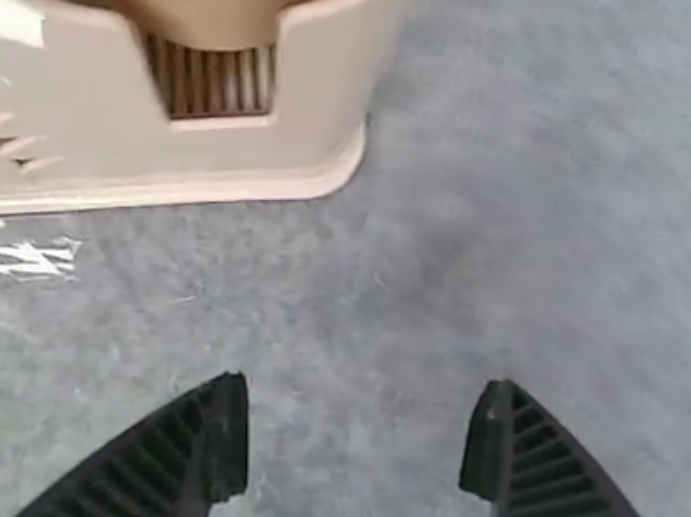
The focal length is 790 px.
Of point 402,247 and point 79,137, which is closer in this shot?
point 79,137

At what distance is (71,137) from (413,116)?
0.343 feet

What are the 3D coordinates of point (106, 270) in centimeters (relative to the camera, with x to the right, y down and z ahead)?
(-6.6, 0.3, 21.6)

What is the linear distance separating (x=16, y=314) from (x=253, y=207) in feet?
0.232

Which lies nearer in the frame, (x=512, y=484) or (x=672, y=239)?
(x=512, y=484)

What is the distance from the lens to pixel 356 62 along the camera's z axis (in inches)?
5.57

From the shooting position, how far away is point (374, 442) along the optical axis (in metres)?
0.214

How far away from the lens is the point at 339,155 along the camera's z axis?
0.697 feet

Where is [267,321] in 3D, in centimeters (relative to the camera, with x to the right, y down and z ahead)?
(-2.2, 1.8, 21.8)

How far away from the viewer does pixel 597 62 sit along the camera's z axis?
0.800 ft

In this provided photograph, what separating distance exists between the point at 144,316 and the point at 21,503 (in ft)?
0.189

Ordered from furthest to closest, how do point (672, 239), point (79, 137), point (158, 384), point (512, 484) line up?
point (672, 239) > point (158, 384) > point (79, 137) > point (512, 484)

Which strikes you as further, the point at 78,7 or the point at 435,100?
the point at 435,100

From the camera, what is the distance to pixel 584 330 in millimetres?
227

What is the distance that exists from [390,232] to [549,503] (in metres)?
0.132

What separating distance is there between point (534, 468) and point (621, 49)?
17.4cm

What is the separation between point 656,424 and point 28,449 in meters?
0.170

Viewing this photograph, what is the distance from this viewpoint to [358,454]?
0.213m

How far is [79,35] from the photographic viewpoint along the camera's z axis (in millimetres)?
120

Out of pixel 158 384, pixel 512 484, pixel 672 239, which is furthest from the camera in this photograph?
pixel 672 239

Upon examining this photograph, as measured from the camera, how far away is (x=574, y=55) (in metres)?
0.244

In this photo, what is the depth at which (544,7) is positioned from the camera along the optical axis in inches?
9.68

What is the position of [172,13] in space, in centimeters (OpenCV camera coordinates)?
(-2.9, -4.0, 13.0)
